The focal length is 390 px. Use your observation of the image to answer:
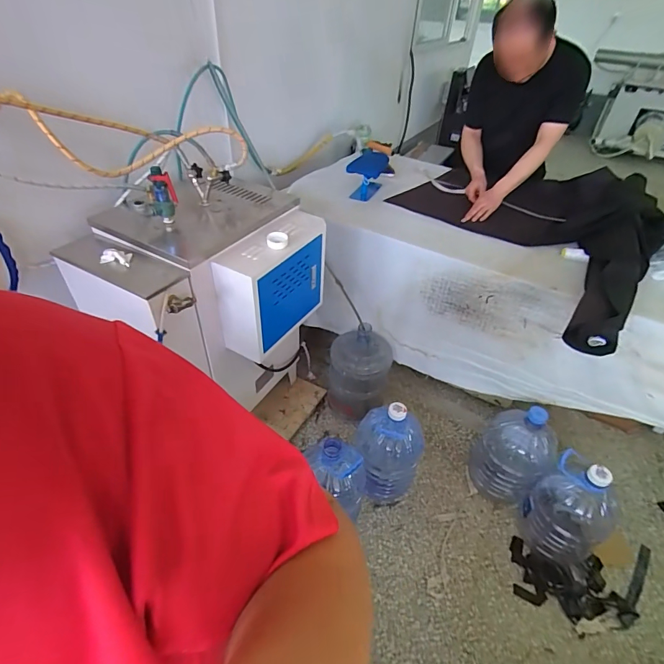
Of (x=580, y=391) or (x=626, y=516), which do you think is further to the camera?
(x=626, y=516)

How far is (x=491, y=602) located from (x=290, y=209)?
1473 mm

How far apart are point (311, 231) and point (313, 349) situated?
953mm

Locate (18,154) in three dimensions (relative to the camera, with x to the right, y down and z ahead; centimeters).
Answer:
(-82.0, -46.5, 101.6)

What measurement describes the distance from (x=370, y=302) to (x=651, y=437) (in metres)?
1.51

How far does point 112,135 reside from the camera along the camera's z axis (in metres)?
1.05

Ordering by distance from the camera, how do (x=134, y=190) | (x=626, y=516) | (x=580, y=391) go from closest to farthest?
1. (x=134, y=190)
2. (x=580, y=391)
3. (x=626, y=516)

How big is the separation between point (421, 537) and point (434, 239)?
44.44 inches

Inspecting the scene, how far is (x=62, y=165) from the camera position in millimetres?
1036

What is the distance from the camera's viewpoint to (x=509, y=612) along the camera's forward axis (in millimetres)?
1277

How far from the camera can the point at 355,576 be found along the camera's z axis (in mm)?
227

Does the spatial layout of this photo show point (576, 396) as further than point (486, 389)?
No

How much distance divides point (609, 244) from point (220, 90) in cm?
148.2

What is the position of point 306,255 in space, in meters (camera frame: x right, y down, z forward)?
(-0.081, -0.240, 1.228)

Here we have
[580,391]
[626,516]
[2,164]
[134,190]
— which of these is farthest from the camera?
[626,516]

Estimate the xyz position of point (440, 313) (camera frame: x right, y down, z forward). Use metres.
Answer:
(0.423, -0.071, 1.510)

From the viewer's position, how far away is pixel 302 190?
172.6cm

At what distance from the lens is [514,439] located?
1.40 m

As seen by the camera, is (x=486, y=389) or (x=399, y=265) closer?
(x=399, y=265)

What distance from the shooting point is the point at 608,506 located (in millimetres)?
1182

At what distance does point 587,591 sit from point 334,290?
1.37 meters

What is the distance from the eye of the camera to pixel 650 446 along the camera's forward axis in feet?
5.90

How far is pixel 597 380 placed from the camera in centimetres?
129.9
